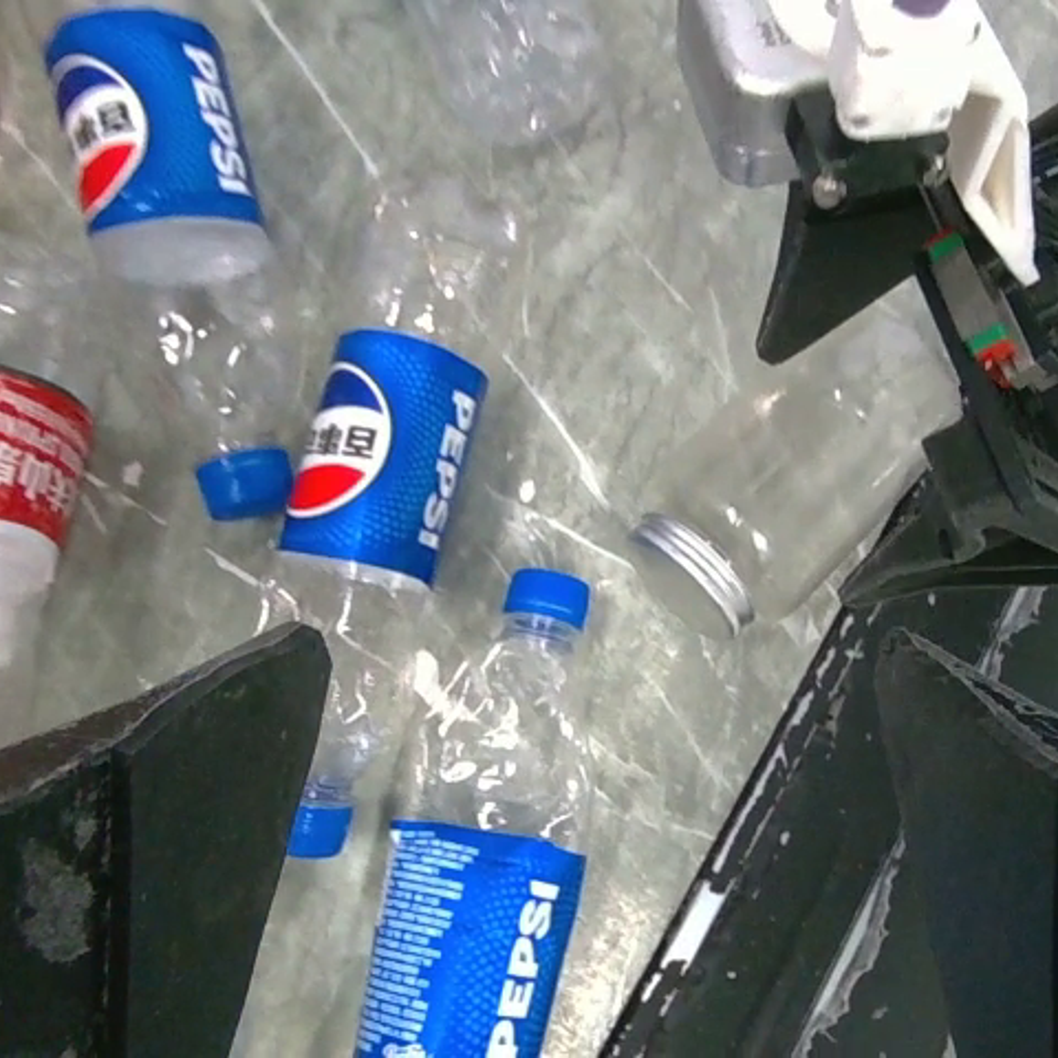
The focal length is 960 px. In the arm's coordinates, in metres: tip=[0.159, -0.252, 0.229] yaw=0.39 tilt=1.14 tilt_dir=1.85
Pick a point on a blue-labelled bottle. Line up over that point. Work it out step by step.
Blue-labelled bottle: pixel (486, 869)
Going straight down, the gripper lands at: (479, 716)
Gap right in the image ≈ 0.001 m
Gap up in the image ≈ -0.050 m
Image right, in the arm's axes = (cos(yaw), sin(yaw)) = (cos(0.39), sin(0.39)) = (0.925, 0.380)
Image up, in the arm's axes = (-sin(yaw), cos(yaw)) = (-0.380, 0.925)
Move = gap right * image right + gap up * image up = 0.001 * (0.925, 0.380) + (-0.050) * (-0.380, 0.925) = (0.020, -0.046) m
Goal = tip + move = (0.159, -0.252) + (0.020, -0.046) = (0.179, -0.298) m
Distance to move = sqrt(0.020^2 + (-0.046)^2) = 0.050 m
Lined up before moving (within 0.02 m)? 0.050 >= 0.02, so no
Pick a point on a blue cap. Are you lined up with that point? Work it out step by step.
Blue cap: pixel (245, 479)
Going straight down, the gripper lands at: (479, 716)
Gap right in the image ≈ -0.083 m
Gap up in the image ≈ 0.073 m
Image right, in the arm's axes = (cos(yaw), sin(yaw)) = (cos(0.39), sin(0.39)) = (0.925, 0.380)
Image up, in the arm's axes = (-sin(yaw), cos(yaw)) = (-0.380, 0.925)
Move = gap right * image right + gap up * image up = -0.083 * (0.925, 0.380) + 0.073 * (-0.380, 0.925) = (-0.105, 0.036) m
Goal = tip + move = (0.159, -0.252) + (-0.105, 0.036) = (0.054, -0.216) m
Distance to move = sqrt((-0.105)^2 + 0.036^2) = 0.111 m
Lined up (within 0.02 m)? 0.111 >= 0.02, so no
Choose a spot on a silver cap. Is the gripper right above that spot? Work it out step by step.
Silver cap: pixel (688, 574)
Going straight down, the gripper lands at: (479, 716)
Gap right in the image ≈ 0.071 m
Gap up in the image ≈ 0.051 m
Image right, in the arm's axes = (cos(yaw), sin(yaw)) = (cos(0.39), sin(0.39)) = (0.925, 0.380)
Image up, in the arm's axes = (-sin(yaw), cos(yaw)) = (-0.380, 0.925)
Move = gap right * image right + gap up * image up = 0.071 * (0.925, 0.380) + 0.051 * (-0.380, 0.925) = (0.046, 0.074) m
Goal = tip + move = (0.159, -0.252) + (0.046, 0.074) = (0.205, -0.178) m
Distance to move = sqrt(0.046^2 + 0.074^2) = 0.087 m
Lined up (within 0.02 m)? 0.087 >= 0.02, so no
